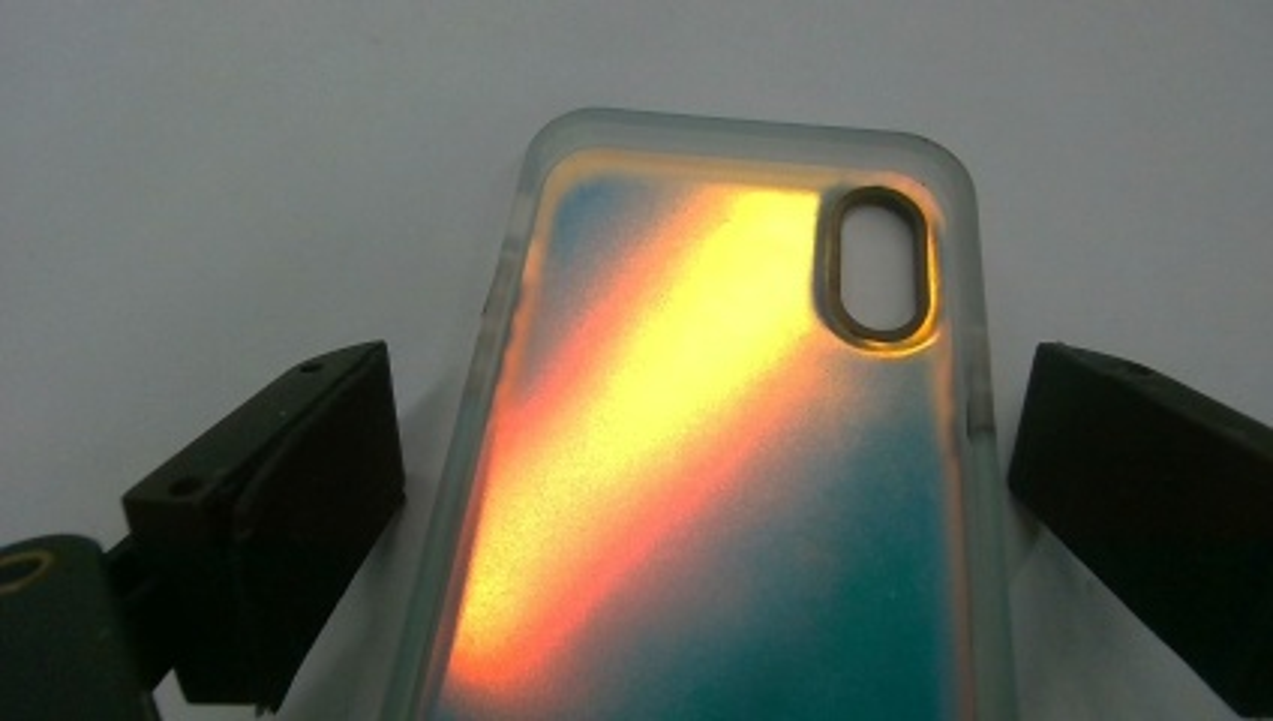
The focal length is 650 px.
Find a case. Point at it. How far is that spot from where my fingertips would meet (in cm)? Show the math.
Where the fingertips would meet: at (694, 372), depth ≈ 11.2 cm
Case: at (713, 551), depth ≈ 9.3 cm
Forward = object depth − fingertip depth = 9.3 − 11.2 = -1.9 cm
Right of the fingertips ≈ 0.1 cm
Down from the fingertips ≈ 2.5 cm
Straight-line distance = √(forward² + right² + down²) = √((-1.9)² + 0.1² + 2.5²) = 3.1 cm
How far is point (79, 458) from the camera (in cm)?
9.9
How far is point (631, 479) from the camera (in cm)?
9.8
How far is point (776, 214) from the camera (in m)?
0.116
